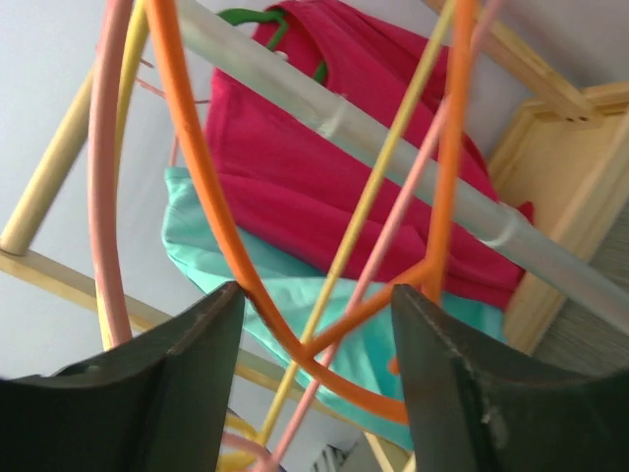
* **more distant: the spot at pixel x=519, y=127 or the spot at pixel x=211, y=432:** the spot at pixel x=519, y=127
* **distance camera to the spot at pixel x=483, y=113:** 67.4 centimetres
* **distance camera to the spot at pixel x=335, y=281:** 26.4 centimetres
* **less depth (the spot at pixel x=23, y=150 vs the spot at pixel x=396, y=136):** the spot at pixel x=396, y=136
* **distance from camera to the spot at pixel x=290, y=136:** 41.9 centimetres
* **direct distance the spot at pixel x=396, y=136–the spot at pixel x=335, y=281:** 9.7 centimetres
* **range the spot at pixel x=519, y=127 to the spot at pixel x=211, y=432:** 70.3 centimetres
